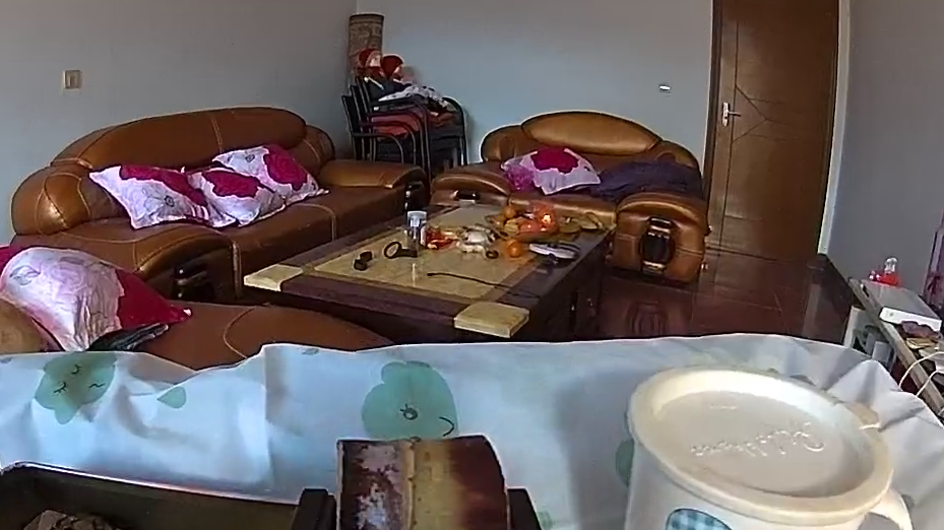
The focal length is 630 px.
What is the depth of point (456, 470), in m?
0.109
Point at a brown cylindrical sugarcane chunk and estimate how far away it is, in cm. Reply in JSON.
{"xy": [421, 507], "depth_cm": 10.5}
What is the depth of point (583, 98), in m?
3.880
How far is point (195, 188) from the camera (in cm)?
246.5
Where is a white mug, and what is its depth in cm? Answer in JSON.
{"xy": [759, 474], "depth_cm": 17.1}
